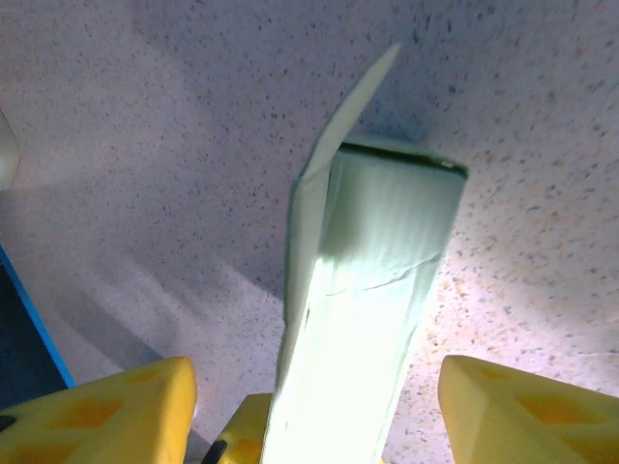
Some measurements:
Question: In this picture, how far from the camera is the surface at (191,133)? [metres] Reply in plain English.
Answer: Estimated at 0.293 meters.

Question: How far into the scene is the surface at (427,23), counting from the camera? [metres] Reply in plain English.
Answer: It's 0.180 meters away.

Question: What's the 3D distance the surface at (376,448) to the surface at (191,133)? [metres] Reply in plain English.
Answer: About 0.251 meters, straight-line.

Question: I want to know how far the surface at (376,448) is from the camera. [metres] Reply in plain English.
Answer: The depth is 0.130 meters.

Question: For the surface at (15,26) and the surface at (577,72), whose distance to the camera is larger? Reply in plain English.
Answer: Looks like the surface at (15,26).

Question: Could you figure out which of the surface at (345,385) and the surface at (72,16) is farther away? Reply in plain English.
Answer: The surface at (72,16) sits farther back.

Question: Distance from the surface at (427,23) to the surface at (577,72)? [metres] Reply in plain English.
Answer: About 0.069 meters.

